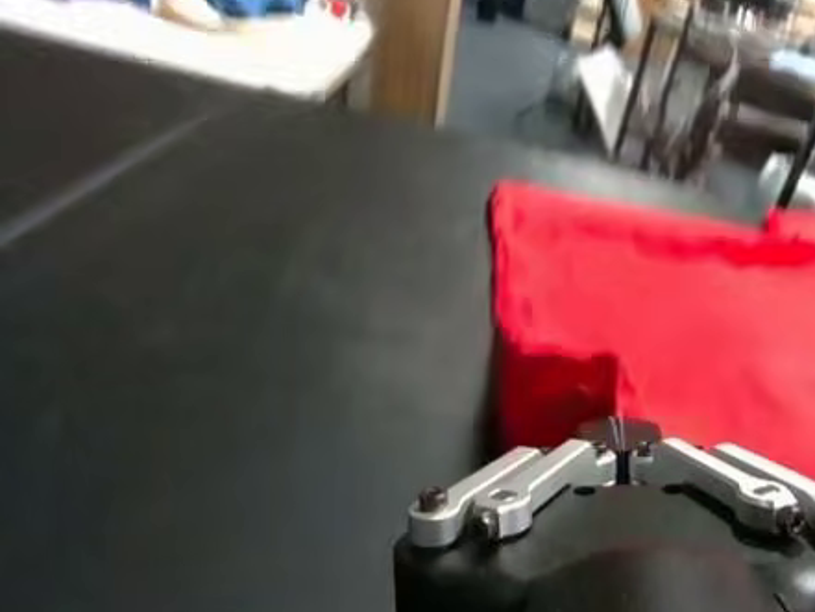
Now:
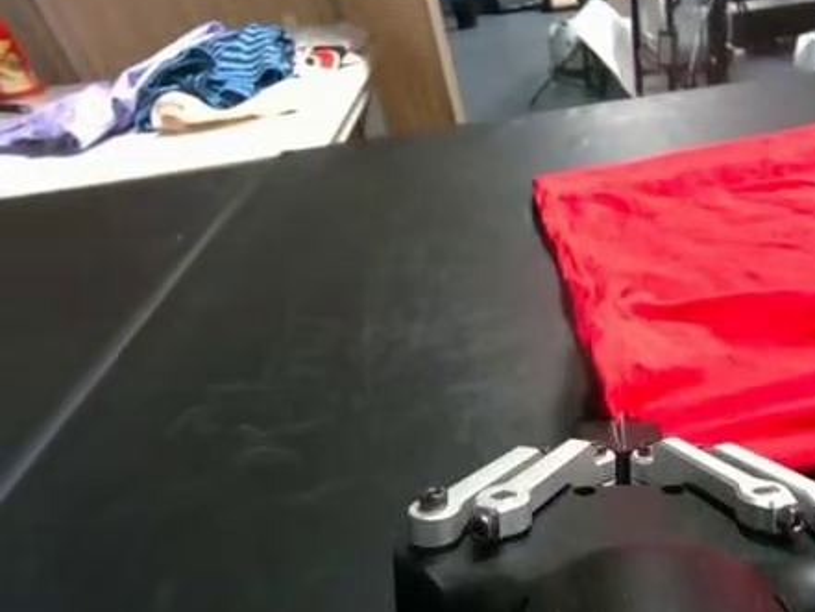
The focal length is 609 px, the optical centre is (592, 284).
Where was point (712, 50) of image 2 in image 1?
[692, 138]
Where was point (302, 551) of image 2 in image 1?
[176, 437]
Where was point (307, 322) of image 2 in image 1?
[241, 250]
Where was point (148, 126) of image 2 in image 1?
[144, 1]
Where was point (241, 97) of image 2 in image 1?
[246, 11]
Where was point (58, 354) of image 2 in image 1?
out of view
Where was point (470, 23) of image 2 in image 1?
[490, 18]
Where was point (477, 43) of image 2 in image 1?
[489, 41]
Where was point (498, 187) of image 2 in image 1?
[450, 196]
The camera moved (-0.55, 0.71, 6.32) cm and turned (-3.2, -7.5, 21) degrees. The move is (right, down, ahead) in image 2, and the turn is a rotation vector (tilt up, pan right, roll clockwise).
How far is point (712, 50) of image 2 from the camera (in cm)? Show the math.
In image 1: (692, 138)
Lens distortion: small
With the camera's turn undone = (692, 138) rotated by (3.2, 7.5, -21) degrees = (708, 56)
Parallax in y = 56 - 50 = 6 px, too small to triangulate
Estimated depth ≈ 223.1 cm
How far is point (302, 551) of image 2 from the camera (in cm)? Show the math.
In image 1: (176, 437)
Lens distortion: small
With the camera's turn undone = (176, 437) rotated by (3.2, 7.5, -21) degrees = (356, 506)
Parallax in x = 356 - 302 = 54 px
Pixels from centre = 356 - 592 = -236 px
Depth = (focal length × move right - pixels from centre × move ahead) / parallax = (609 × (-0.55) - (-236) × 6.32) / 54 = (-334.95 - (-1491.52)) / 54 = 1156.57 / 54 = 21.4 cm
